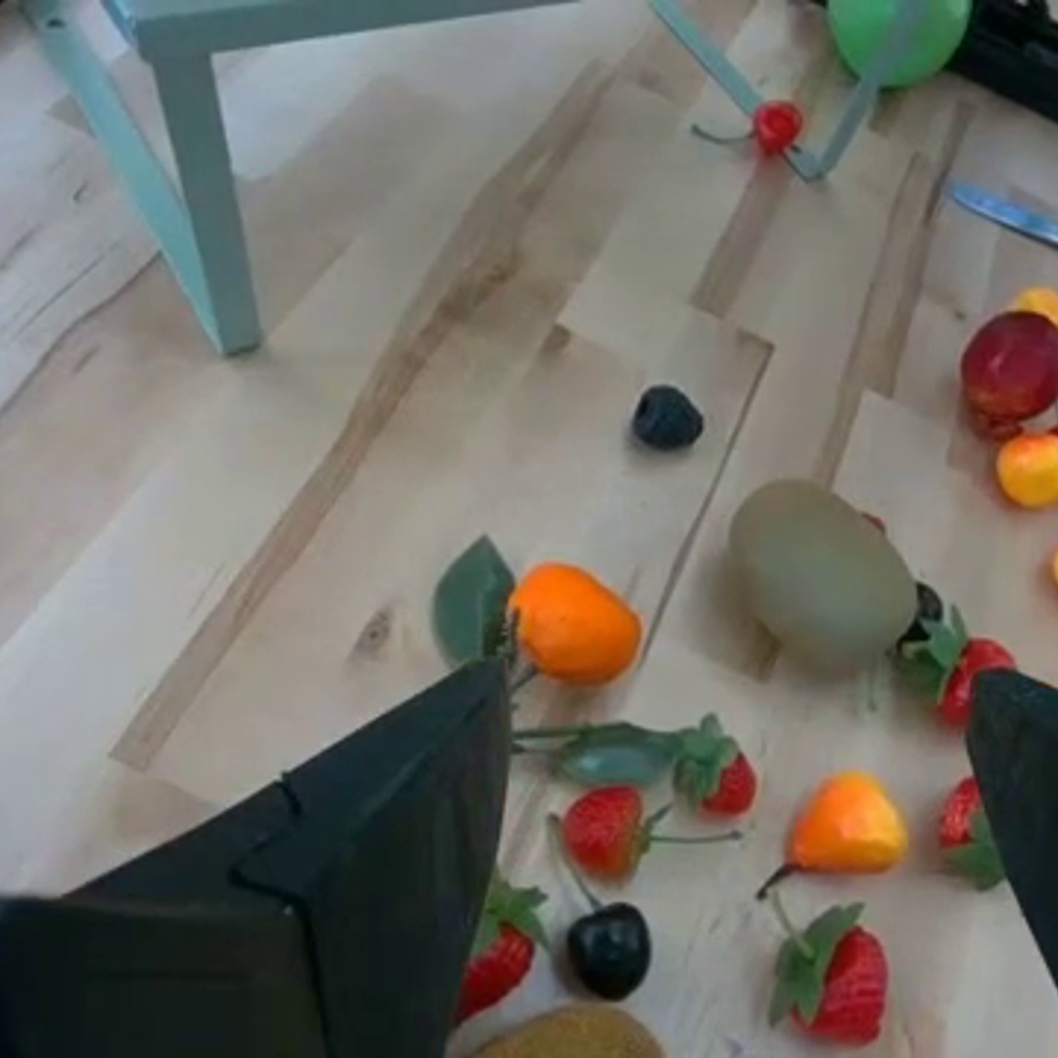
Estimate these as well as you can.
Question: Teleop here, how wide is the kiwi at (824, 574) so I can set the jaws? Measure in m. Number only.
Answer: 0.07

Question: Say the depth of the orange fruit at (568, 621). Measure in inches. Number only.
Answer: 11

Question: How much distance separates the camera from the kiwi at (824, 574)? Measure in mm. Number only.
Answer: 318

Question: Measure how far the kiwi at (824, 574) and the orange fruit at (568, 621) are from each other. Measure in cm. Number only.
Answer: 9

